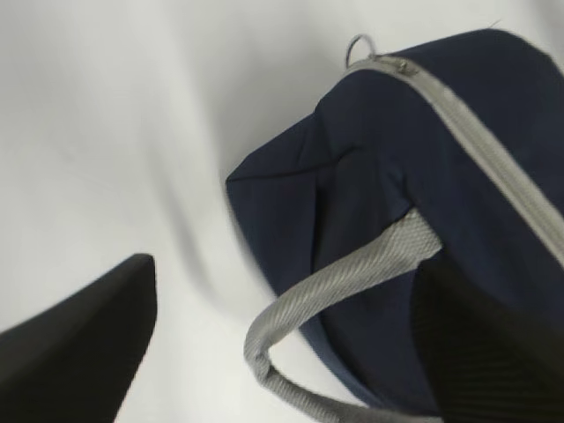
[INFO] more remote of the point at <293, 75> and the point at <525, 402>: the point at <293, 75>
[INFO] the point at <192, 95>–the point at <293, 75> distance: 3.6 inches
[INFO] the point at <270, 114> compared to the point at <25, 225>, nearer: the point at <25, 225>
[INFO] the point at <192, 95> z distance from camera: 14.1 inches
[INFO] sensor-to-point at <50, 91> distance: 12.8 inches
[INFO] the point at <256, 57> depth from viewpoint: 14.8 inches
